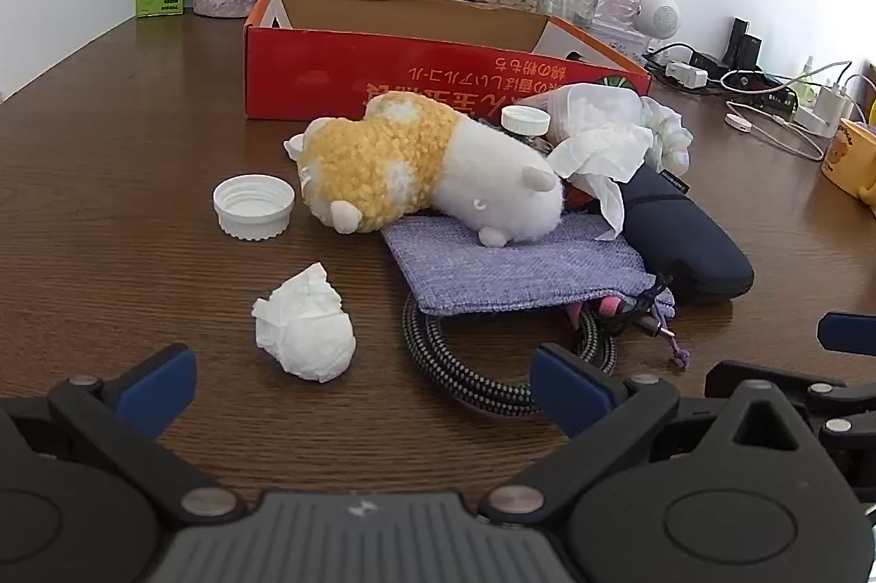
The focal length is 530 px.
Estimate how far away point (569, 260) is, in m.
0.234
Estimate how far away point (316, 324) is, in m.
0.187
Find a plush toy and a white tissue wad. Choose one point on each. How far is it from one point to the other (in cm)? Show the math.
Plush toy: pixel (413, 156), depth ≈ 25.7 cm
White tissue wad: pixel (304, 326), depth ≈ 18.5 cm
Gap across the image ≈ 8.3 cm
Depth gap = 25.7 - 18.5 = 7.2 cm
Total distance = √(gap across the image² + depth gap²) = √(8.3² + 7.2²) = 11.0 cm
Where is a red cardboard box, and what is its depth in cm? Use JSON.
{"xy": [323, 51], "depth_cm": 35.6}
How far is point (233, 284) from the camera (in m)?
0.231
